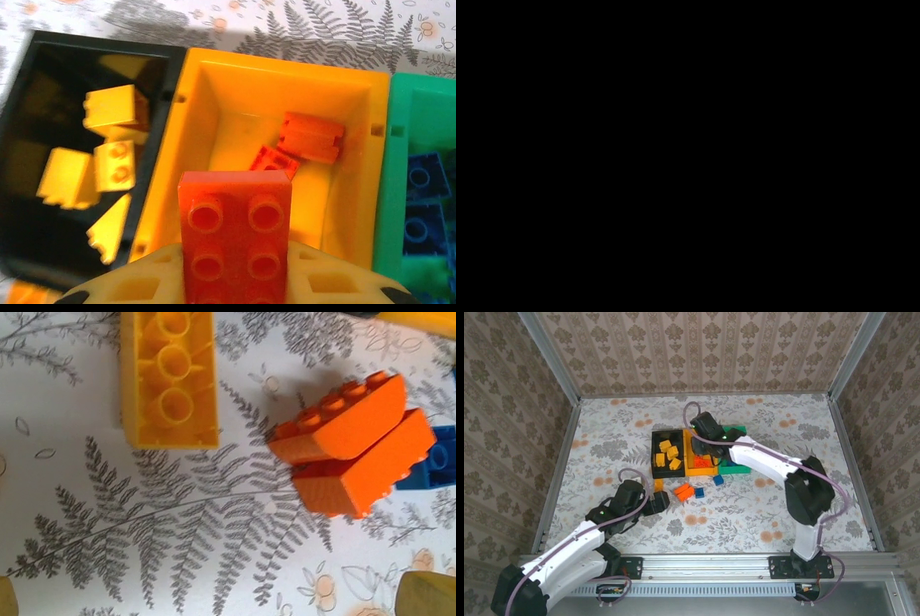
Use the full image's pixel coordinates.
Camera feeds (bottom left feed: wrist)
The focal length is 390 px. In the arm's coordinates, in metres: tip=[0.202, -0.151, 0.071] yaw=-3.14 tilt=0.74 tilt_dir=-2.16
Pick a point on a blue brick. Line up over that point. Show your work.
Blue brick: pixel (439, 460)
Spot straight below the gripper: (134, 561)
Error right in the picture ≈ 0.159 m
Error up in the picture ≈ 0.043 m
Picture right, in the arm's axes = (cos(yaw), sin(yaw)) = (cos(-3.14), sin(-3.14)) = (-1.000, -0.002)
Picture up, in the arm's axes = (-sin(yaw), cos(yaw)) = (0.002, -1.000)
Move = error right * picture right + error up * picture up = 0.159 * (-1.000, -0.002) + 0.043 * (0.002, -1.000) = (-0.159, -0.043) m
Target = tip + move = (0.202, -0.151) + (-0.159, -0.043) = (0.043, -0.194) m
Length of the move = sqrt((-0.159)^2 + (-0.043)^2) = 0.165 m
Lined up to begin with (within 0.02 m)? 0.165 >= 0.02, so no
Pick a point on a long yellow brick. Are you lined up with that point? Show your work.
Long yellow brick: pixel (169, 360)
Spot straight below the gripper: (134, 561)
Error right in the picture ≈ 0.007 m
Error up in the picture ≈ 0.074 m
Picture right, in the arm's axes = (cos(yaw), sin(yaw)) = (cos(-3.14), sin(-3.14)) = (-1.000, -0.002)
Picture up, in the arm's axes = (-sin(yaw), cos(yaw)) = (0.002, -1.000)
Move = error right * picture right + error up * picture up = 0.007 * (-1.000, -0.002) + 0.074 * (0.002, -1.000) = (-0.007, -0.074) m
Target = tip + move = (0.202, -0.151) + (-0.007, -0.074) = (0.195, -0.225) m
Length of the move = sqrt((-0.007)^2 + (-0.074)^2) = 0.074 m
Lined up (within 0.02 m)? 0.074 >= 0.02, so no
